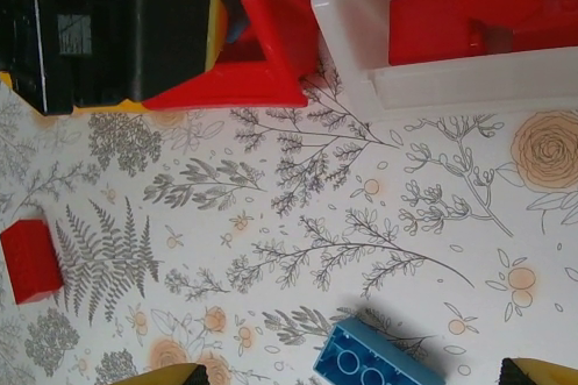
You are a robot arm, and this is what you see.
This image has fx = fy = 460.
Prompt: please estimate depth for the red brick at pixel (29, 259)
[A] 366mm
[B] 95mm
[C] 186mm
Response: A

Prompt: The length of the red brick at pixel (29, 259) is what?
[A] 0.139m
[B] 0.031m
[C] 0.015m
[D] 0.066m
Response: D

